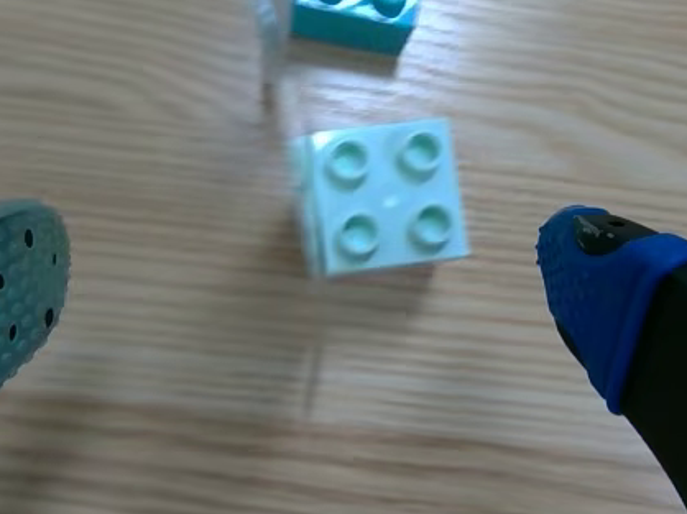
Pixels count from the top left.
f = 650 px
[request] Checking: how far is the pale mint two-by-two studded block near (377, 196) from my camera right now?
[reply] 5.7 inches.
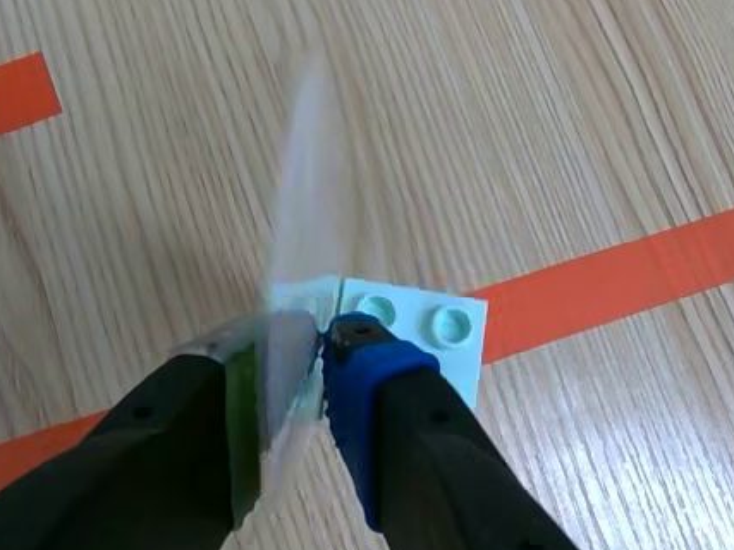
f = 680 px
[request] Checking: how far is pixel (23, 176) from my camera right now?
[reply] 7.9 inches.
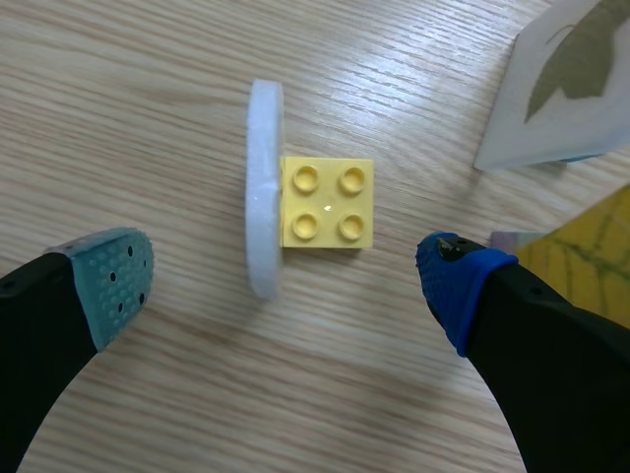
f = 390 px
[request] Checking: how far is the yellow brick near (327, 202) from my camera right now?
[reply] 5.6 inches.
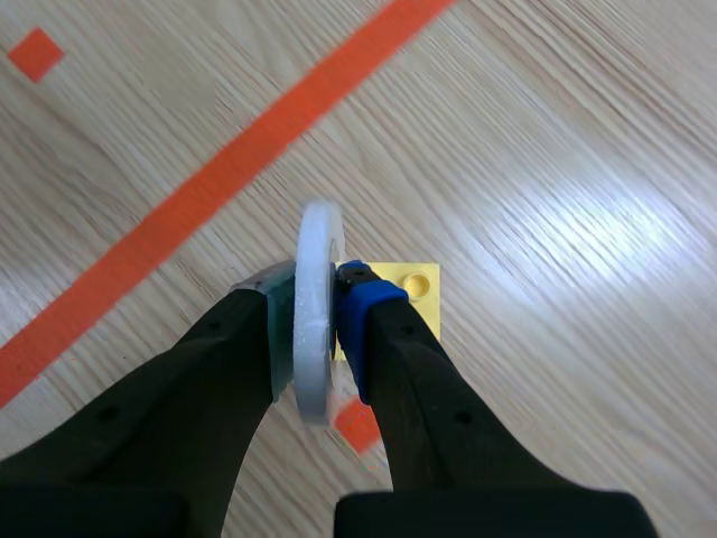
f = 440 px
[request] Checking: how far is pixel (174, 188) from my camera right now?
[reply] 7.9 inches.
